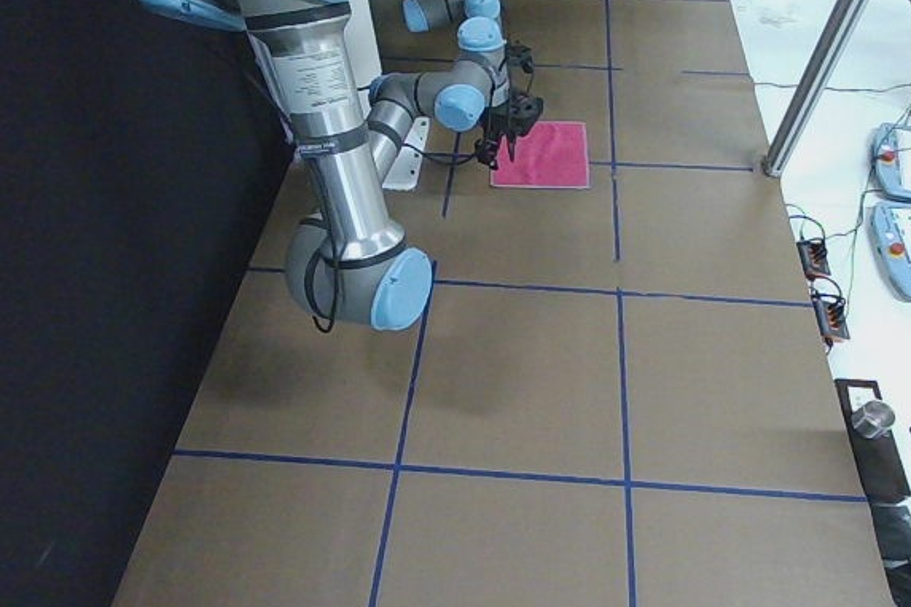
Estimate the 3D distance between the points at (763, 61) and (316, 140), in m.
1.71
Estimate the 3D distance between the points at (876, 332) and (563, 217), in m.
0.74
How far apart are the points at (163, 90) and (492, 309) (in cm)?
72.2
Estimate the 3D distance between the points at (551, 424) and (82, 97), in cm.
89.4
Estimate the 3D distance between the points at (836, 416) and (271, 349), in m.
1.08
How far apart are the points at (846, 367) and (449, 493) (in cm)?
88.1
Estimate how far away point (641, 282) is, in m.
1.26
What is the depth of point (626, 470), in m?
1.02
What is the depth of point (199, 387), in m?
1.11
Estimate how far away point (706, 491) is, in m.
1.00
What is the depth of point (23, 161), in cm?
75.8
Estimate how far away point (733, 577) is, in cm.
92.4
